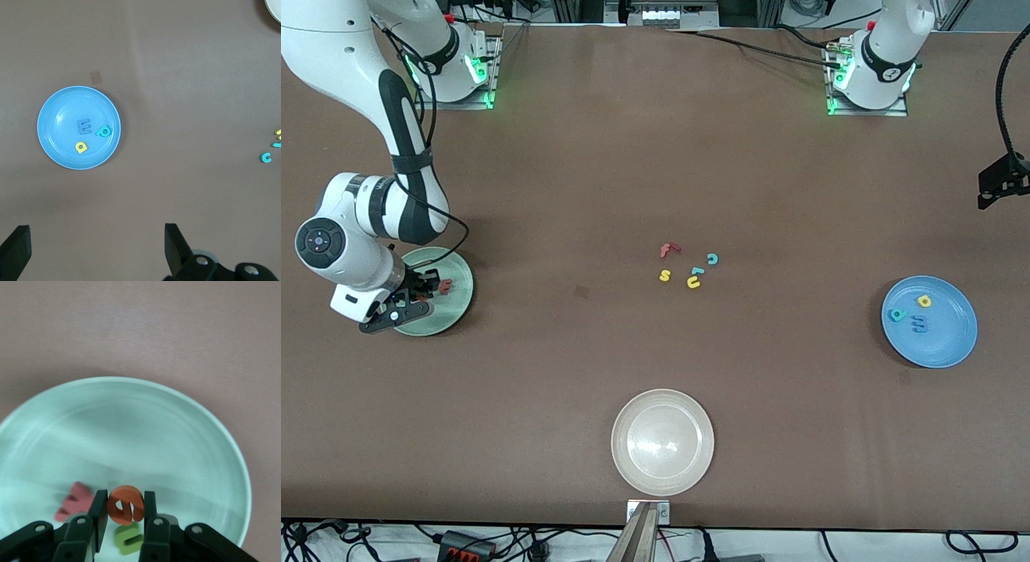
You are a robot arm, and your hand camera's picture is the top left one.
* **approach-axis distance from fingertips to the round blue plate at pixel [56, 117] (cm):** 39.6
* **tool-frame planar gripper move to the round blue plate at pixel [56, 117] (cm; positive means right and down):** (-12.9, -9.0)
